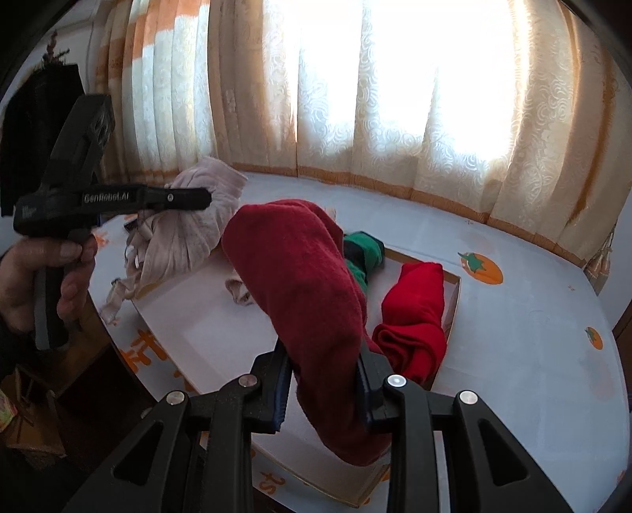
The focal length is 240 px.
Weighing the shallow cardboard drawer at x=452, y=312 against point x=447, y=439 for camera distance, the nearer is point x=447, y=439.
Weighing the bright red roll at x=415, y=320 against point x=437, y=95 for camera distance, the nearer is the bright red roll at x=415, y=320.
Weighing point x=260, y=349 against point x=387, y=153 for camera distance, the nearer is point x=260, y=349.
Weighing point x=464, y=171 against point x=161, y=242 for camera distance, the nearer is point x=161, y=242.
Along the camera's viewing axis, point x=336, y=93 is 39.6 centimeters out.
A string stretched from the bright red roll at x=415, y=320 to the shallow cardboard drawer at x=452, y=312 would measure 6.7 centimeters.
In the real scene, point x=260, y=349 and point x=161, y=242 are separated by 12.4 centimeters, point to point.
